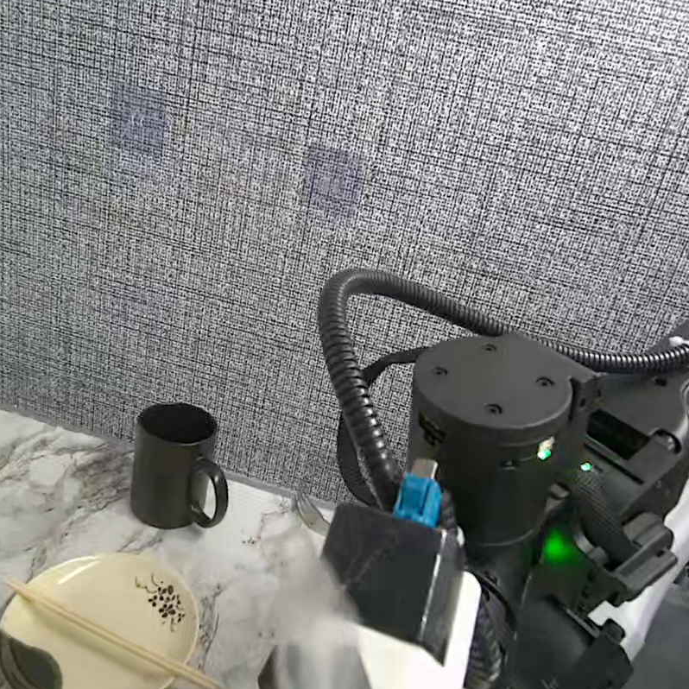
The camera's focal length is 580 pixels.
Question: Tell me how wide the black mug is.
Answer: 8.5 cm wide.

